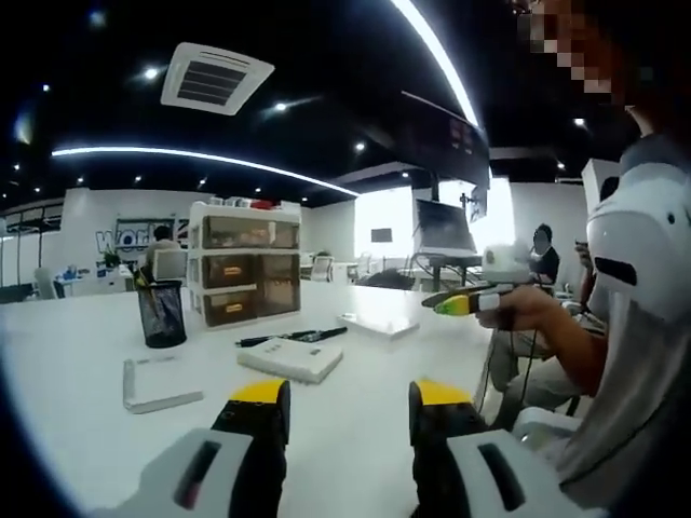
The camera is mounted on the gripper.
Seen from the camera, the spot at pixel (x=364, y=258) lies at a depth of 498 centimetres.
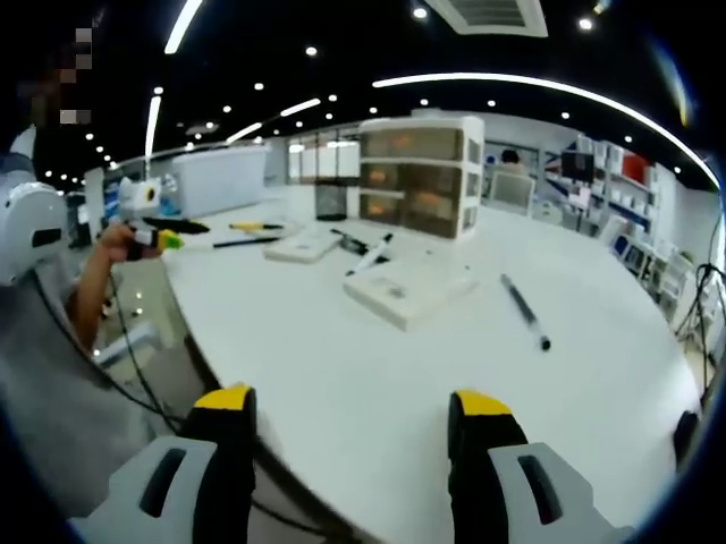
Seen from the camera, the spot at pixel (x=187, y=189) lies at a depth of 66 centimetres.
